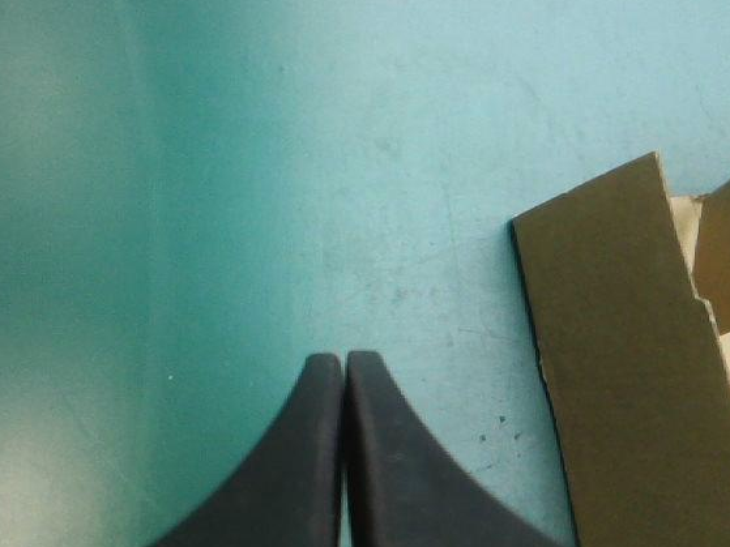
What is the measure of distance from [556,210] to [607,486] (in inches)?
5.02

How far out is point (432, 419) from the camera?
0.321 m

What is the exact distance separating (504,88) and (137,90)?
0.652 ft

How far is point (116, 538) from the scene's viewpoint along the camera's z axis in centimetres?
29.2

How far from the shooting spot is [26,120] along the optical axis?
31.1cm

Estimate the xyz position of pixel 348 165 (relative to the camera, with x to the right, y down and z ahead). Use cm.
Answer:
(-0.9, -5.7, 33.6)

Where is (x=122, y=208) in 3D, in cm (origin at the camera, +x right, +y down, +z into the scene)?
(-11.9, -3.2, 31.3)

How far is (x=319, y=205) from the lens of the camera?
0.330m

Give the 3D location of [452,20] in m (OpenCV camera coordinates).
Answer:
(0.050, -0.144, 0.363)

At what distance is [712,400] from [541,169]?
0.148 meters

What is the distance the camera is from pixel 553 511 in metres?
0.324

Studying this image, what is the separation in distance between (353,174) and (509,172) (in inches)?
3.38

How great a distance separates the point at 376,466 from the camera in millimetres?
81

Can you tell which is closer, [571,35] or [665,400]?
[665,400]

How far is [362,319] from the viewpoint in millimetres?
323

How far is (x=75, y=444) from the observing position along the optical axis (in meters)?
0.292

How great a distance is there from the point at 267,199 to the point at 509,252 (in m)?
0.130

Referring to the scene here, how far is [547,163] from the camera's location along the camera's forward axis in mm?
355

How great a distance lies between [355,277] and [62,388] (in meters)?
0.145
